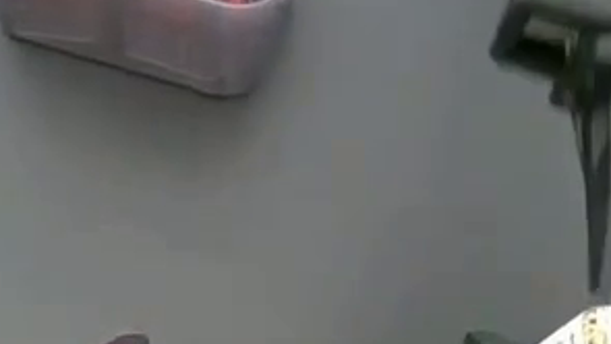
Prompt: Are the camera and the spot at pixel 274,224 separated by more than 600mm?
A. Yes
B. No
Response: B

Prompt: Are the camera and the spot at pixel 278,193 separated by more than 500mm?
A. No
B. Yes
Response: A

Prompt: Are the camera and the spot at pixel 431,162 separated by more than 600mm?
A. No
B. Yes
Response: A

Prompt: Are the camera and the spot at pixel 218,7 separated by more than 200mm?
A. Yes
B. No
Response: A

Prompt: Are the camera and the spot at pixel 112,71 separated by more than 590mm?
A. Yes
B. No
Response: B

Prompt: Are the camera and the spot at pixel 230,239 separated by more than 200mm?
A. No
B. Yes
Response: B

